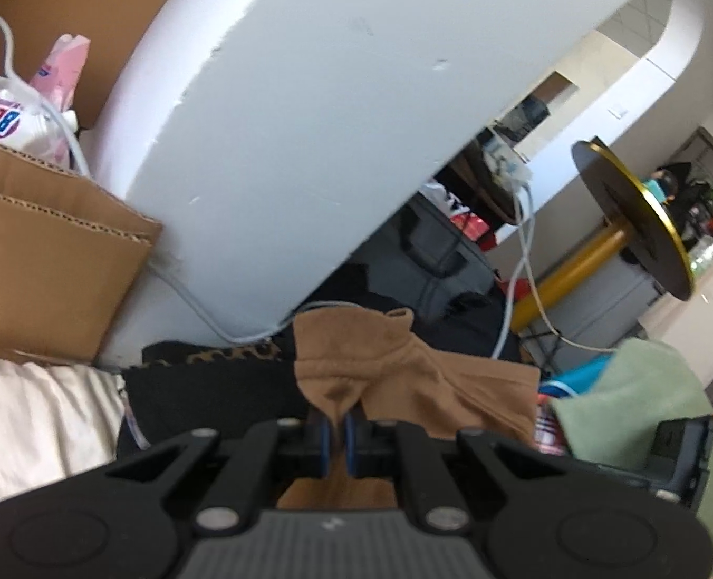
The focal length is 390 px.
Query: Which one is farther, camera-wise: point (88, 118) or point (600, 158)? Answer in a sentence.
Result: Point (600, 158) is more distant.
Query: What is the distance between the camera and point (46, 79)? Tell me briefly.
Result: Roughly 26.0cm from the viewpoint.
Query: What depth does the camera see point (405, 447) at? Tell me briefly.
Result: About 8.8cm.
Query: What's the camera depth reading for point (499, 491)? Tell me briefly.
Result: Roughly 6.5cm from the viewpoint.
